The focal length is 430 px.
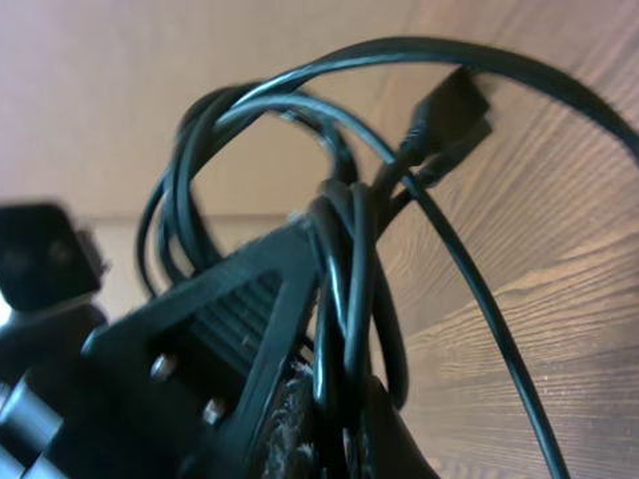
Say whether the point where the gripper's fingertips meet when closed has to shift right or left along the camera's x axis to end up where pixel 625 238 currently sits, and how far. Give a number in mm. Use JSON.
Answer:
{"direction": "right", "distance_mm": 187}

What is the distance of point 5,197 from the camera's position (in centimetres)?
88.7

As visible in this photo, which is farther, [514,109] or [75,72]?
[75,72]

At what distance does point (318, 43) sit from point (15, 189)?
2.161ft

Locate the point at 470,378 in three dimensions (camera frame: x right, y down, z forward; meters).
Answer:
(0.164, 0.151, 0.457)

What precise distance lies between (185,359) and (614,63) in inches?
11.73

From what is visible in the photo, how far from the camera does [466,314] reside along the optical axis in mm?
455

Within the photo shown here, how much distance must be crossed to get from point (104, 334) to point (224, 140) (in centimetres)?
7.7

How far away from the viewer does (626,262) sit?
10.20 inches

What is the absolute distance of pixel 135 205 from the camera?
966 millimetres

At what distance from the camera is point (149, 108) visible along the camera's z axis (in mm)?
675

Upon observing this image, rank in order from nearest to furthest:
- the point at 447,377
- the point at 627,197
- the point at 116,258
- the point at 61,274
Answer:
1. the point at 61,274
2. the point at 627,197
3. the point at 447,377
4. the point at 116,258

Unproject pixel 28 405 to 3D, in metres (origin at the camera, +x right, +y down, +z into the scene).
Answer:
(-0.078, 0.045, 0.123)

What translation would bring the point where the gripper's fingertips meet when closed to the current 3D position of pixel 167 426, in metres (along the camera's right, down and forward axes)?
(-0.054, 0.023, 0.042)

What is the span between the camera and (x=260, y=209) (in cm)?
105.2

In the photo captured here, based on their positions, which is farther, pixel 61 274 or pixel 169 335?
pixel 61 274

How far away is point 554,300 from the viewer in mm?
324

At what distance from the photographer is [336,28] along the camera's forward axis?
1.837ft

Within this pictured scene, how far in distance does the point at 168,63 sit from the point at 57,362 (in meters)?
0.55

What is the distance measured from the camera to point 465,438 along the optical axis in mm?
475

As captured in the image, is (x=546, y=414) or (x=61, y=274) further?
(x=546, y=414)

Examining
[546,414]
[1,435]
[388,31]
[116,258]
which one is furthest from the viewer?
[116,258]

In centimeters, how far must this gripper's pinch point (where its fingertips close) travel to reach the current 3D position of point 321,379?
1.4

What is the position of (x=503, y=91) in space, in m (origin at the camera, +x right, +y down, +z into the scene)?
(0.164, -0.132, 0.370)

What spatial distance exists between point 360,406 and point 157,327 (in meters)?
0.08

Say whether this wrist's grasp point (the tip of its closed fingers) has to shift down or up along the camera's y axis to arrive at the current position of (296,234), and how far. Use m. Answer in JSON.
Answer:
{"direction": "up", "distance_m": 0.036}

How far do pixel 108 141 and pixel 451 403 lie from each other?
2.179 feet
